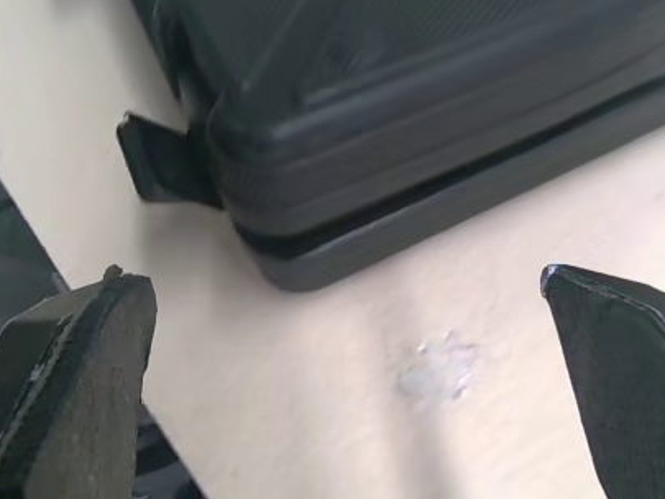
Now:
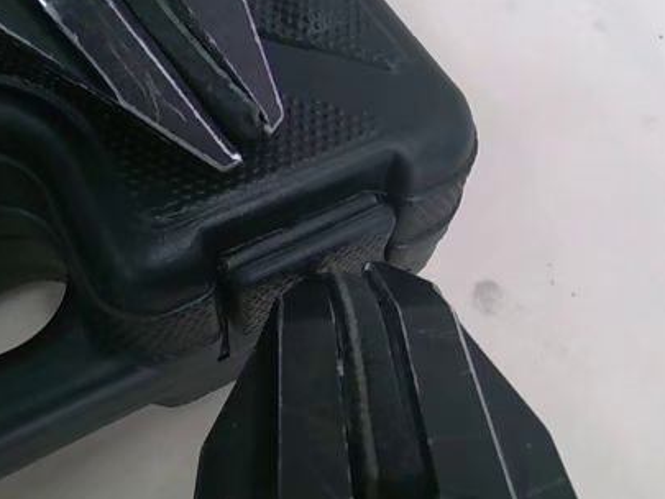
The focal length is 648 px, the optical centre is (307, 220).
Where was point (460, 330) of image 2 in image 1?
on the gripper
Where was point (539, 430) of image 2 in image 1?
on the gripper
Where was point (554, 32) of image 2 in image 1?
out of view
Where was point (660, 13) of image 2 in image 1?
out of view
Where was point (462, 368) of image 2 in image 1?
on the gripper
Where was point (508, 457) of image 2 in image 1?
on the gripper
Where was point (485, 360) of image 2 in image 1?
on the gripper
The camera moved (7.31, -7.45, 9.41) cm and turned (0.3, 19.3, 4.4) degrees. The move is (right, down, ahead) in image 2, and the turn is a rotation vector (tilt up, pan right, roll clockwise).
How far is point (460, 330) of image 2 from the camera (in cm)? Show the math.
In image 1: it moves with the camera, so can't triangulate
Estimated depth ≈ 7.2 cm
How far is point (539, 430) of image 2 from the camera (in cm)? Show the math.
In image 1: it moves with the camera, so can't triangulate
Estimated depth ≈ 6.3 cm
